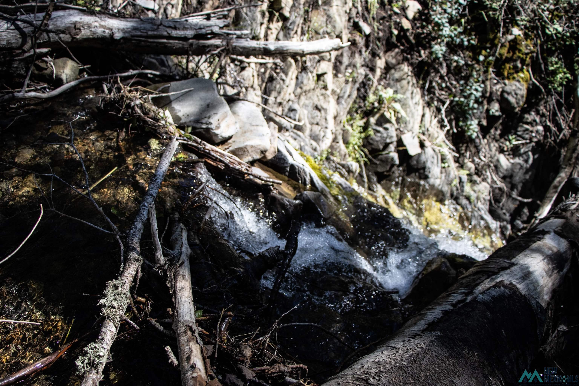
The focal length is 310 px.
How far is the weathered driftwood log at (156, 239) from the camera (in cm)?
177.3
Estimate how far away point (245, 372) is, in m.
1.36
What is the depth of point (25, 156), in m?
2.71
